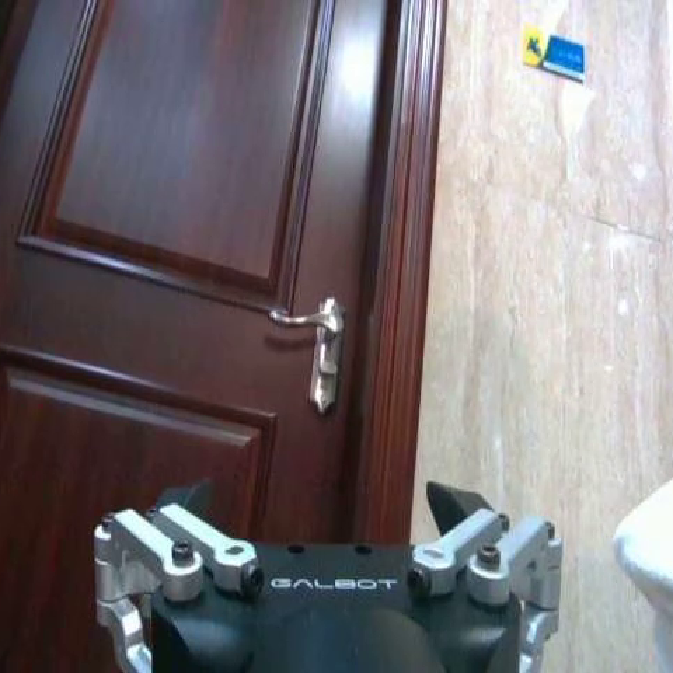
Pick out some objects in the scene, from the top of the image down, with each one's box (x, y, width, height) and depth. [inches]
- blue and yellow sign: [522, 27, 64, 54]; 33.5 in
- silver door handle: [269, 297, 76, 117]; 30.4 in

